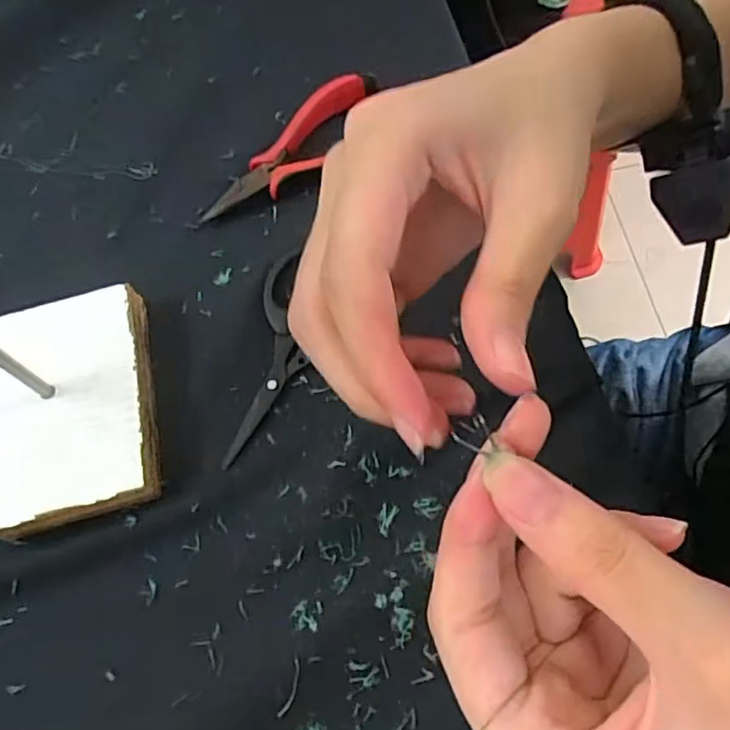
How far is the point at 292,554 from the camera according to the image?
25.8 centimetres

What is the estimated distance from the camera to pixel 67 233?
33.6cm

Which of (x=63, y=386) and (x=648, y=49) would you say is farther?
(x=63, y=386)

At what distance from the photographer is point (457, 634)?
13.7cm

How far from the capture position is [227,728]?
236 mm

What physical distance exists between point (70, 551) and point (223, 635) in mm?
75

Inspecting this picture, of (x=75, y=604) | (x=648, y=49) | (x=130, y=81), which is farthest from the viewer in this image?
(x=130, y=81)

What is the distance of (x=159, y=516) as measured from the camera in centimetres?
26.5

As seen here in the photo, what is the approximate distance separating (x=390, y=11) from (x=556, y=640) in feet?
1.201

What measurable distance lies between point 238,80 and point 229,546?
26.5cm

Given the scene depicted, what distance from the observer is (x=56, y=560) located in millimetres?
263

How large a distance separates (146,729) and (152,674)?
0.019m

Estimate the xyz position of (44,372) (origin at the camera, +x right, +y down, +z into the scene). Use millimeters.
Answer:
(-143, 3, 283)

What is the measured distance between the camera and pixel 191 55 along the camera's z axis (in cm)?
37.3

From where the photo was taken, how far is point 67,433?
0.895 feet

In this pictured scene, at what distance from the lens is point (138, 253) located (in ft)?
1.066

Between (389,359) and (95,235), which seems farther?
(95,235)

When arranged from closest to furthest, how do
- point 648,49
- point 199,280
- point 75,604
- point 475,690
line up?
point 475,690
point 648,49
point 75,604
point 199,280

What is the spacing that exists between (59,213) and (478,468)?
296 millimetres

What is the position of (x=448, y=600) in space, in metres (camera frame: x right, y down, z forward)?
(0.019, 0.053, 0.139)

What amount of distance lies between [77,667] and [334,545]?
0.113 m

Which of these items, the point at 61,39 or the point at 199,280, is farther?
the point at 61,39

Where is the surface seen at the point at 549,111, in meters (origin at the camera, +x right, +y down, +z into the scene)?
(0.050, -0.068, 0.167)
